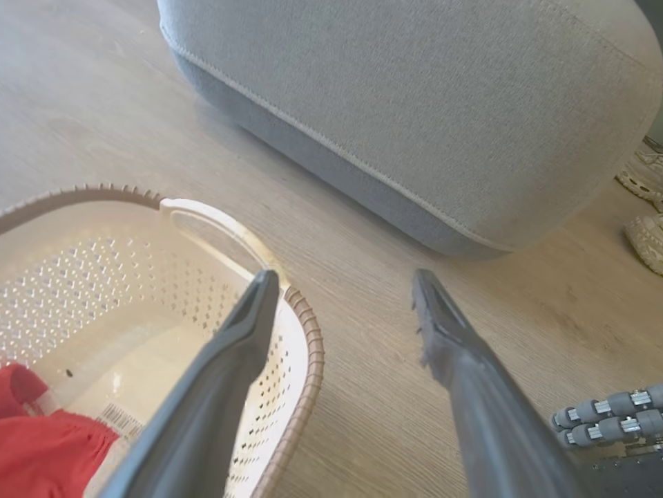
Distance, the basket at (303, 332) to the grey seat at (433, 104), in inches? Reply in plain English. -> The Euclidean distance from the basket at (303, 332) to the grey seat at (433, 104) measures 9.7 in.
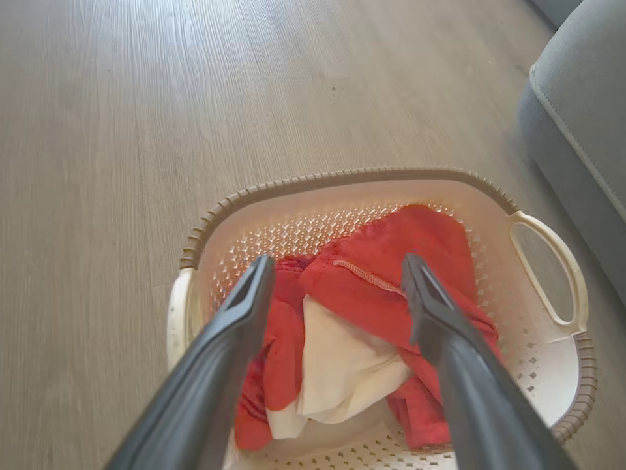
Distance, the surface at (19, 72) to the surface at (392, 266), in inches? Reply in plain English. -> The Euclidean distance from the surface at (19, 72) to the surface at (392, 266) measures 22.0 in.
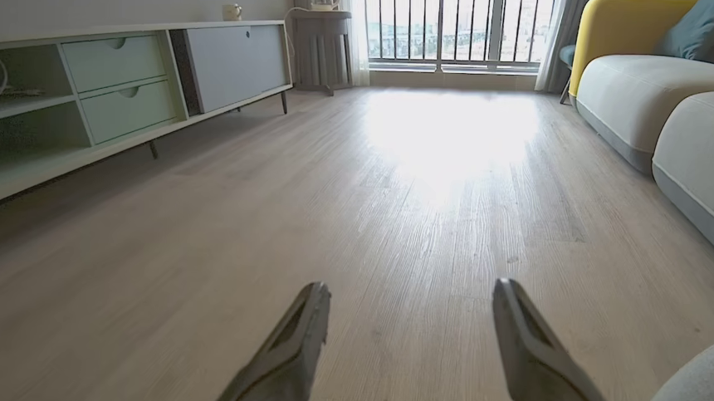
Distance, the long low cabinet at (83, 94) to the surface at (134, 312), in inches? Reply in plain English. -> The Euclidean distance from the long low cabinet at (83, 94) to the surface at (134, 312) measures 30.0 in.
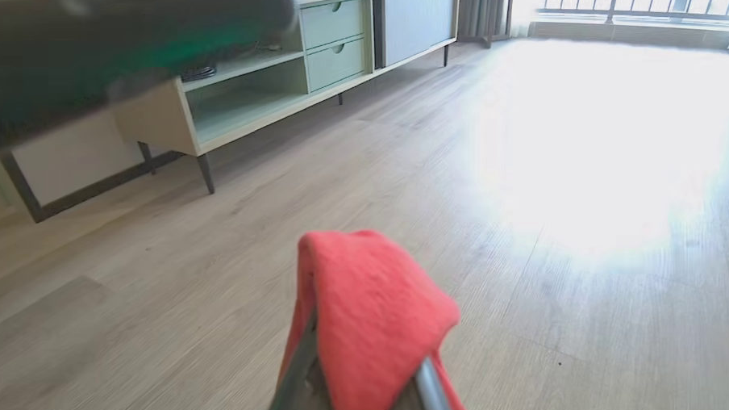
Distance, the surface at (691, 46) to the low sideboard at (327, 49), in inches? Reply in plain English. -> The Euclidean distance from the surface at (691, 46) to the low sideboard at (327, 49) measures 104.8 in.
